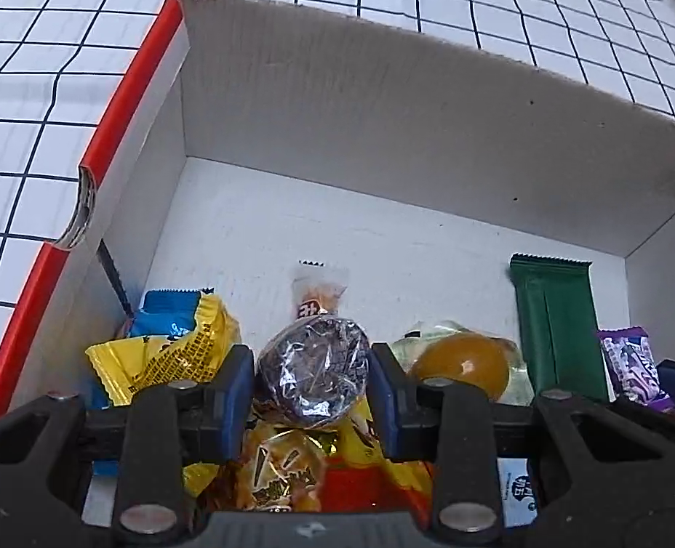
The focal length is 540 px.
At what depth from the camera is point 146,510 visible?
6.3 centimetres

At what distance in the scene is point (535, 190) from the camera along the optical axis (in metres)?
0.274

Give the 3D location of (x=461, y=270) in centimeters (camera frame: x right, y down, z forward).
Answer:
(6.7, -0.1, 29.0)

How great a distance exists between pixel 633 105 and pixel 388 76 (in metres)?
0.115

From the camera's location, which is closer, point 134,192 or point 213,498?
point 213,498

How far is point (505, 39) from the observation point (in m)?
0.393

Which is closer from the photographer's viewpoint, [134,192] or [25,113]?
[134,192]

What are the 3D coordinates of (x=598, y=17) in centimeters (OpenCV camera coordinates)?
(25.9, -24.3, 44.3)

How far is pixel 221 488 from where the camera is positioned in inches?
6.58

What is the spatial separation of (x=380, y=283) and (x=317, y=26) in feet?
0.430

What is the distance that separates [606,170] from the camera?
0.826 feet

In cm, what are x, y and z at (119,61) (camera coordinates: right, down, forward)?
(-14.1, -13.7, 31.5)

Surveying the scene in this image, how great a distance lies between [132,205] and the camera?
0.689 feet

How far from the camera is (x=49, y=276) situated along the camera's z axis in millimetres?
143

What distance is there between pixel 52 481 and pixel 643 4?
648 millimetres

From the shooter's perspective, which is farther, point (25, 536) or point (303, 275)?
point (303, 275)

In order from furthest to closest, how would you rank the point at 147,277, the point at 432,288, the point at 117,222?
the point at 432,288 > the point at 147,277 > the point at 117,222

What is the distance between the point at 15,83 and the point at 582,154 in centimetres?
34.0

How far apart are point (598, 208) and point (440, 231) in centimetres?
9.2

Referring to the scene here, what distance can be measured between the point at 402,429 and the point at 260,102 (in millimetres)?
190

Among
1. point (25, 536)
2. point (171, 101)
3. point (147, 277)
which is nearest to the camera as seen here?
point (25, 536)

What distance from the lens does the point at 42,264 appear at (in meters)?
0.140

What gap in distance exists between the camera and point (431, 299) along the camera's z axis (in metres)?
0.280
